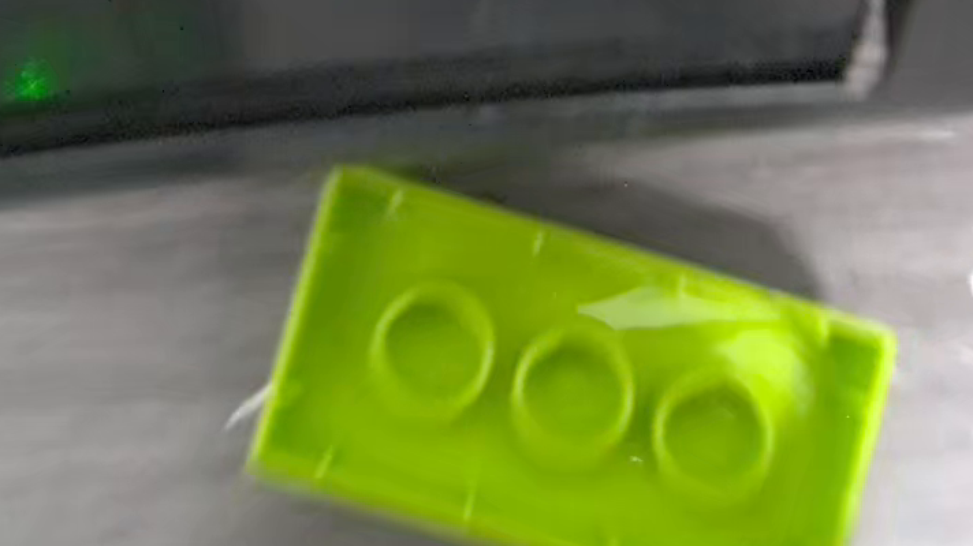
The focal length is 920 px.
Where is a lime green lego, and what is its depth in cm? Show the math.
Location: (573, 401)
Opposite edges: (287, 313), (864, 487)
Size in the image = √((864 - 287)² + (487 - 313)²) = 603 px
Physical size ≈ 6.3 cm
Distance from the camera = focal length · physical size / size in the image = 920 · 6.3 / 603 = 9.6 cm
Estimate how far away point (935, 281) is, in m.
0.12
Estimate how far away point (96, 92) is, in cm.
7.8
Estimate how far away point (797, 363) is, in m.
0.10
